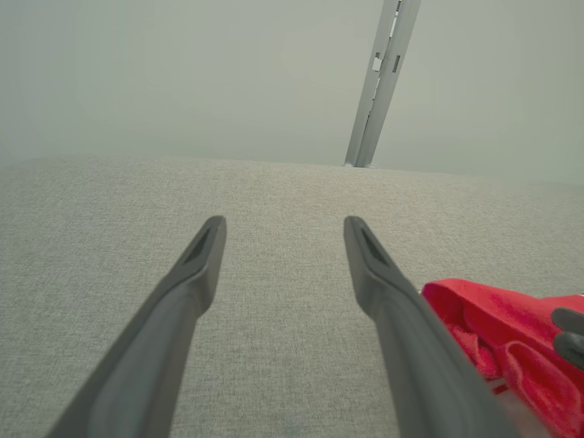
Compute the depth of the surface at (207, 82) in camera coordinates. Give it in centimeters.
Maybe 62.0 centimeters.
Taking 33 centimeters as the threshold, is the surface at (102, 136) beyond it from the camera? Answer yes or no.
yes
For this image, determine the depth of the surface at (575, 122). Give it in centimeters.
It's 77.2 centimeters away.
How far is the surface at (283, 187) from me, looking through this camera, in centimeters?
Looks like 36.7 centimeters.
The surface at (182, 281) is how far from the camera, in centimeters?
It's roughly 7.5 centimeters from the lens.
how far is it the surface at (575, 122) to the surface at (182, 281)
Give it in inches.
roughly 42.1 inches
